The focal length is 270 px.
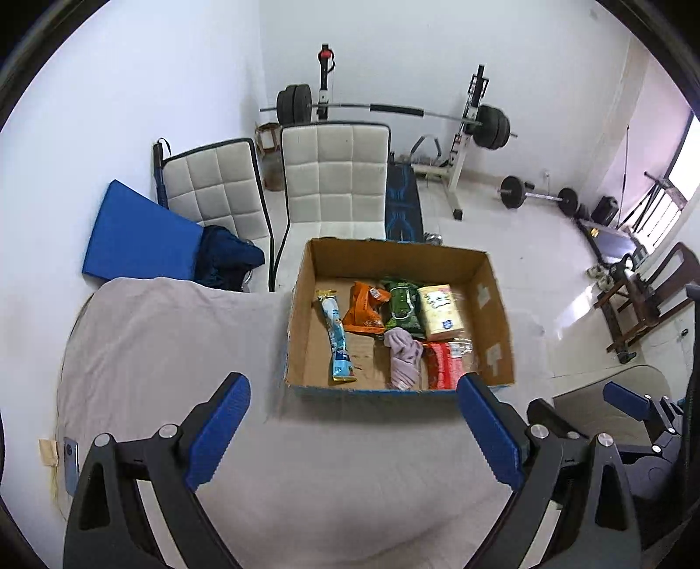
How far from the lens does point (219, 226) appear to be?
0.91m

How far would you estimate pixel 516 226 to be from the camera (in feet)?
5.73

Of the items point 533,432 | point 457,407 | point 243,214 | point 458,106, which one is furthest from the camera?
point 458,106

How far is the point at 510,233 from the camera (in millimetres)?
1691

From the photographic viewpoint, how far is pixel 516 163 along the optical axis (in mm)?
1799

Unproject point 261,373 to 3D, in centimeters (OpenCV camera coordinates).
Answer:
(-15.5, 12.9, 42.7)

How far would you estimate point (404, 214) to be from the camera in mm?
1483

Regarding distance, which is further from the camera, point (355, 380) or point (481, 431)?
point (355, 380)

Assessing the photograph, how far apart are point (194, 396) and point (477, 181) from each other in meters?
2.45

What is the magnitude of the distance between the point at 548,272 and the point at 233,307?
191.6cm

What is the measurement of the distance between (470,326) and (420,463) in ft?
0.89

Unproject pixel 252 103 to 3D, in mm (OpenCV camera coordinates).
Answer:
(-654, -1260, 1321)

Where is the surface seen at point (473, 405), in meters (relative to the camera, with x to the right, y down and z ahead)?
(0.047, 0.043, 0.092)

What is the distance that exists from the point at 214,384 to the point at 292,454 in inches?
7.08

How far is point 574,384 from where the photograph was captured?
1.08 meters

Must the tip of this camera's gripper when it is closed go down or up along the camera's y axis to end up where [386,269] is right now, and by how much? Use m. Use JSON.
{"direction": "up", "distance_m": 0.086}

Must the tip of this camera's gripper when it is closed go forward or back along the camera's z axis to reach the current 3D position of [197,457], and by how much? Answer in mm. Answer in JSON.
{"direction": "back", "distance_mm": 69}

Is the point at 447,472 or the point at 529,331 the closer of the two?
the point at 447,472

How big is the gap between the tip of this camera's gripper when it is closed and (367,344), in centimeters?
33.1

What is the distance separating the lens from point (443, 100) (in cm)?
145.9

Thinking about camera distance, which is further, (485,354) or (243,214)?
(243,214)

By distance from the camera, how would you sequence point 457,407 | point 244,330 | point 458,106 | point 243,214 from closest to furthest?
point 457,407 < point 244,330 < point 243,214 < point 458,106

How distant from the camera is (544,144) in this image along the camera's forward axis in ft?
5.12

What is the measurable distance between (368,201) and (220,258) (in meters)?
0.59

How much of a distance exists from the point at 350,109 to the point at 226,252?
138.2 cm

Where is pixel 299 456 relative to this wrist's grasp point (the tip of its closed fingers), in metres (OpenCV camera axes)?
(-0.083, 0.211, 0.226)

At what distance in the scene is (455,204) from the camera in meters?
1.76
